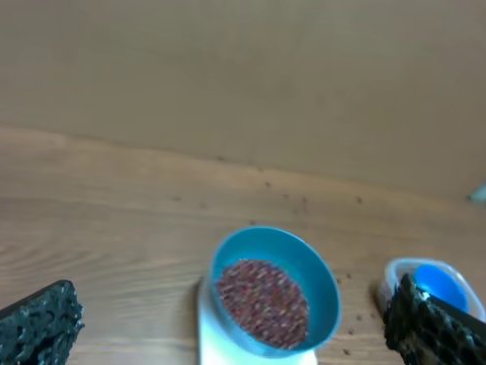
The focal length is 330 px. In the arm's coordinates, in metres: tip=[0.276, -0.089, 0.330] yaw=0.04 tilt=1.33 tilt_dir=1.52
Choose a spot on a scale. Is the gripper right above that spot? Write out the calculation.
Scale: at (225, 348)
Going straight down, the gripper lands: below the image
Gap right in the image ≈ 0.095 m
Gap up in the image ≈ 0.120 m
Image right, in the arm's axes = (cos(yaw), sin(yaw)) = (cos(0.04), sin(0.04)) = (0.999, 0.040)
Image up, in the arm's axes = (-sin(yaw), cos(yaw)) = (-0.040, 0.999)
Move = gap right × image right + gap up × image up = 0.095 × (0.999, 0.040) + 0.120 × (-0.040, 0.999) = (0.090, 0.124) m
Target = tip + move = (0.276, -0.089) + (0.090, 0.124) = (0.366, 0.035) m
Length of the move = √(0.090² + 0.124²) = 0.153 m
Lined up (within 0.02 m)? 0.153 ≥ 0.02, so no
